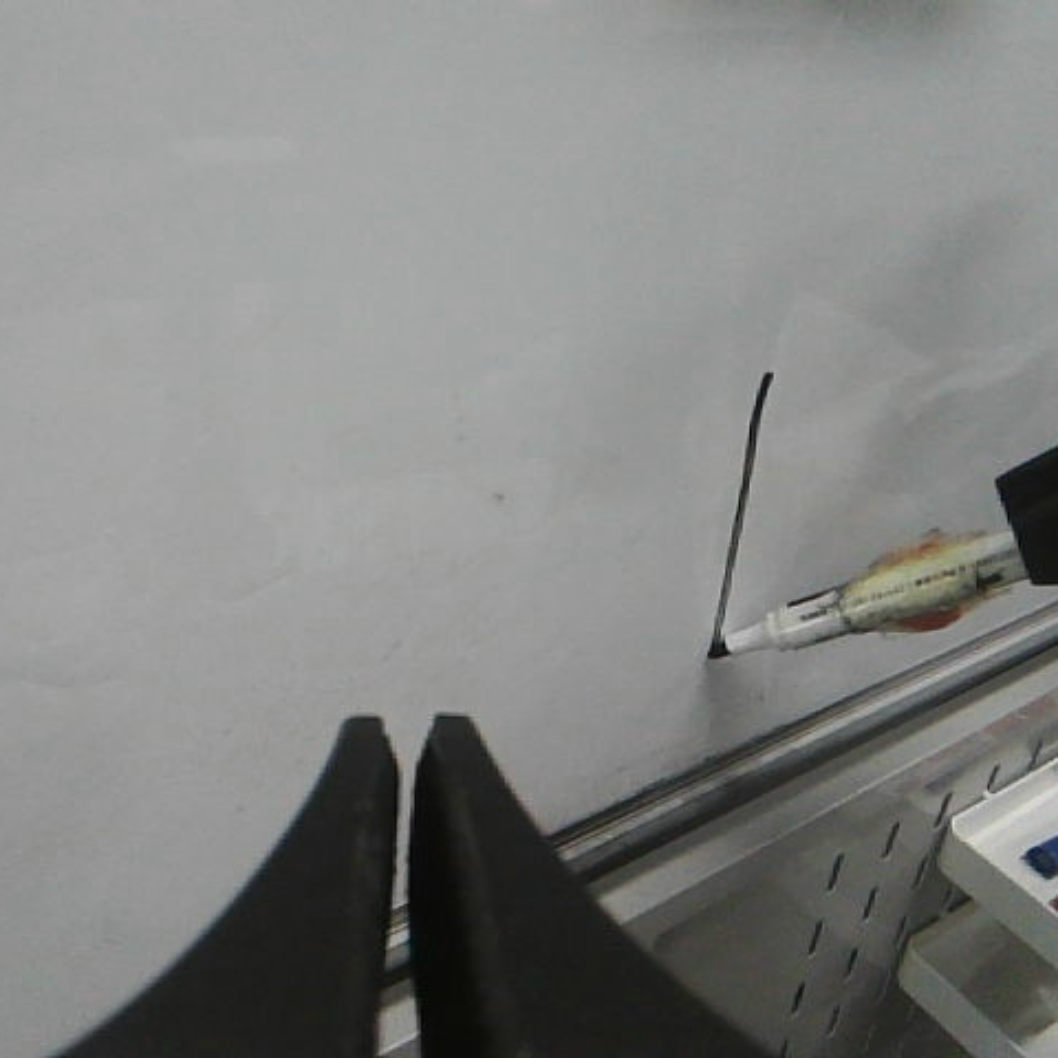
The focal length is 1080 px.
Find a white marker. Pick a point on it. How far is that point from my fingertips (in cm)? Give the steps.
Where the fingertips would meet: at (407, 794), depth: about 11.6 cm
White marker: at (918, 589), depth: about 31.9 cm
Ahead = object depth - fingertip depth = 31.9 - 11.6 = 20.3 cm
Right of the fingertips: about 14.8 cm
Down from the fingertips: about -0.3 cm
Straight-line distance = sqrt(ahead^2 + right^2 + down^2) = sqrt(20.3^2 + 14.8^2 + (-0.3)^2) = 25.1 cm
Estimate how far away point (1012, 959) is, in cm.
57.6
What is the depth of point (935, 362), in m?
0.358
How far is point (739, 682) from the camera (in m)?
0.371
